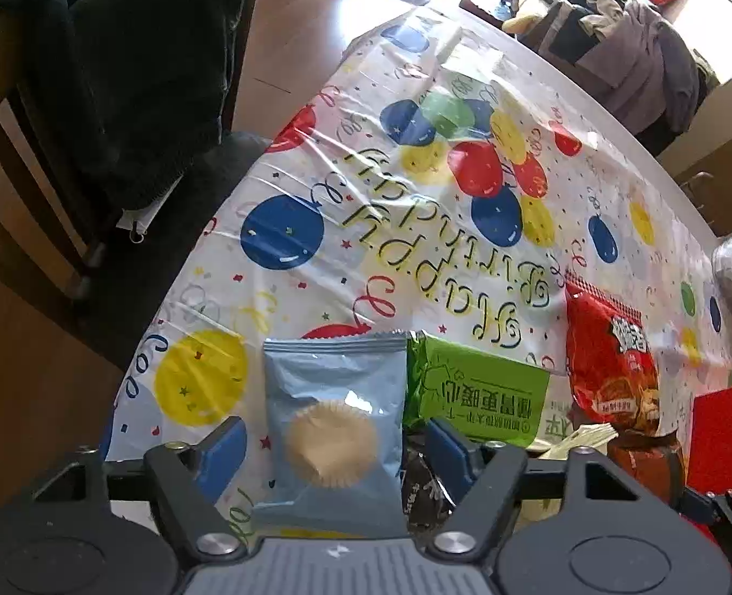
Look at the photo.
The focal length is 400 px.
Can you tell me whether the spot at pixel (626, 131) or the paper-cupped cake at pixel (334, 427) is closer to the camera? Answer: The paper-cupped cake at pixel (334, 427).
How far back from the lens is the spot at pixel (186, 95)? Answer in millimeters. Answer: 398mm.
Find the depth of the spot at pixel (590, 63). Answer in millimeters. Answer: 1345mm.
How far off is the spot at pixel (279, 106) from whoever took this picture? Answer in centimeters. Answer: 130cm.
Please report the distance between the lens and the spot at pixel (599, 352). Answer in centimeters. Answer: 22cm.
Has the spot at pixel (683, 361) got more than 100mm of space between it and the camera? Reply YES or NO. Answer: YES.
